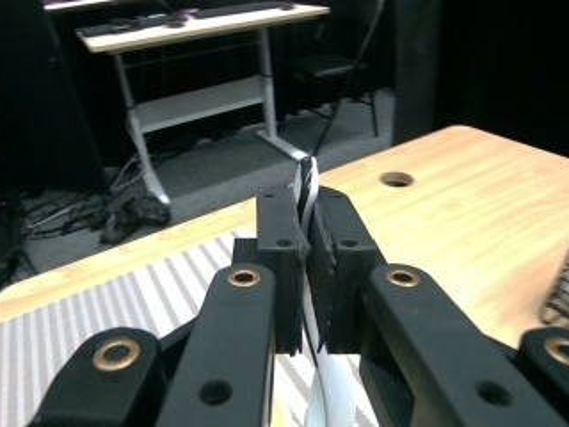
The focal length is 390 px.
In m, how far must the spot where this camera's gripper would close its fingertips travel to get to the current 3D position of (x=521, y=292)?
0.372

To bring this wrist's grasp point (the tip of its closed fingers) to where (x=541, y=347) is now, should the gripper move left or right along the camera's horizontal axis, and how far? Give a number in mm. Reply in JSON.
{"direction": "right", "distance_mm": 33}

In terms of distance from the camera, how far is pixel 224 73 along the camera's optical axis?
2214mm

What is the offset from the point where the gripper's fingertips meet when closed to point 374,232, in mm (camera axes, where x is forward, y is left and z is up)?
(376, -106, -21)

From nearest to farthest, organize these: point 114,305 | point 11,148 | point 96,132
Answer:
point 114,305 → point 11,148 → point 96,132

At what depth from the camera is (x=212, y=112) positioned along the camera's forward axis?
2.046 meters

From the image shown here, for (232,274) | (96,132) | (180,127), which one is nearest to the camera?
(232,274)

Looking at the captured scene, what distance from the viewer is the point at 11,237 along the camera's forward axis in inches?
57.45

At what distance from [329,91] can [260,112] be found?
0.475 meters

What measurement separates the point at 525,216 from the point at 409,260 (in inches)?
7.03

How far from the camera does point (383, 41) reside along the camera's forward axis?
245.7 centimetres

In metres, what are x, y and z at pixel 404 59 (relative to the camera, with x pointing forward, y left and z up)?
(1.506, -0.461, 0.594)

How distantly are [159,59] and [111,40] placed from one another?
47.1 centimetres

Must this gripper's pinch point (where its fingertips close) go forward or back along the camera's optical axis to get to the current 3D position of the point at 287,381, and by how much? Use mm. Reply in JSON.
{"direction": "forward", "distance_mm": 212}

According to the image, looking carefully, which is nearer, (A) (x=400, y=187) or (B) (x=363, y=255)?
(B) (x=363, y=255)

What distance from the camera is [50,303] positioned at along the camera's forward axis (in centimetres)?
41.8

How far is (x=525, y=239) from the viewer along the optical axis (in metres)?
0.460

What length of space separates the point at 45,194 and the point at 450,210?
6.966ft

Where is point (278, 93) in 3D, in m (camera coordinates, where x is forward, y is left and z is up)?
(2.412, 0.043, 0.750)

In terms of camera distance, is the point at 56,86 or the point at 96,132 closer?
the point at 56,86

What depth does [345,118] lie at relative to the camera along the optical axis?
245.3 cm

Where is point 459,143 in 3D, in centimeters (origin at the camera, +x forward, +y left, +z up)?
(67.9, -30.2, 12.2)

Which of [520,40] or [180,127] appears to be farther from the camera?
[180,127]

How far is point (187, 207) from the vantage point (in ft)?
5.782

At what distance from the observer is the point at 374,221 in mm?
507

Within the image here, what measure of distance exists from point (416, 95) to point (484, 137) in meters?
0.930

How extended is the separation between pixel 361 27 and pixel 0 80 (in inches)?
72.32
